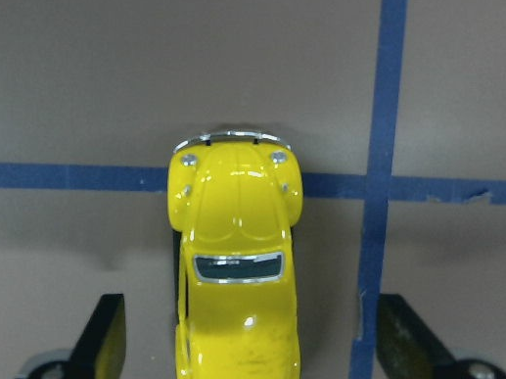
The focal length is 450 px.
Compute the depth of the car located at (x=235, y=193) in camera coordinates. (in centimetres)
14.8 cm.

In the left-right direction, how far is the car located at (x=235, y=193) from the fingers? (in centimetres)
0.5 cm left.

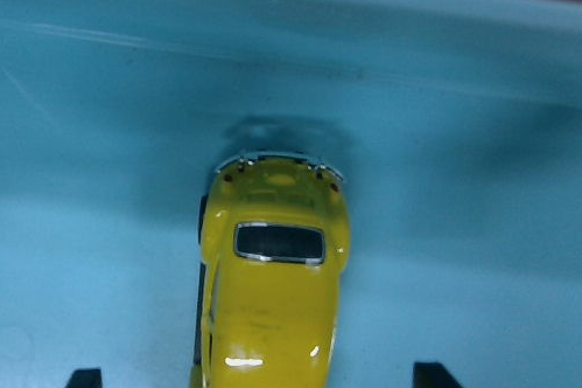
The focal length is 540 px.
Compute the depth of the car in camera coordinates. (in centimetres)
15.6 cm.

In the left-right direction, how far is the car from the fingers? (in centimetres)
0.5 cm right.

